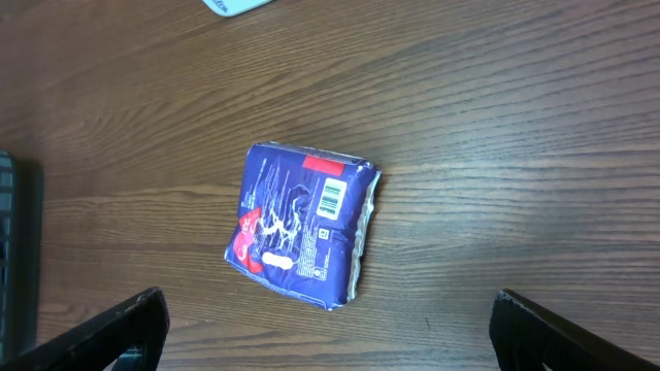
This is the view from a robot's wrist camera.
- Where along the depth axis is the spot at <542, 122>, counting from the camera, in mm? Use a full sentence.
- In camera coordinates, the spot at <542, 122> has a depth of 276 millimetres.
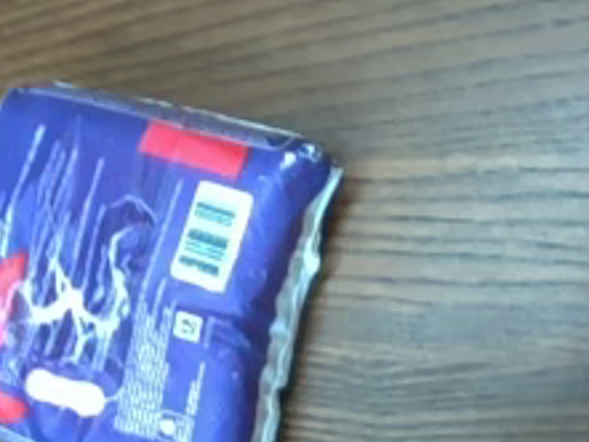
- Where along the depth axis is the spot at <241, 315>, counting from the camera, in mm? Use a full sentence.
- In camera coordinates, the spot at <241, 315> has a depth of 278 millimetres.
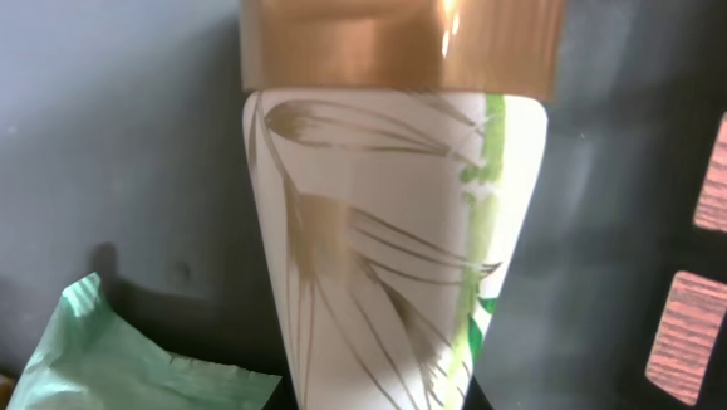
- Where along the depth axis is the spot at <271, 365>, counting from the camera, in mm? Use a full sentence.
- In camera coordinates, the spot at <271, 365> has a depth of 119 millimetres.
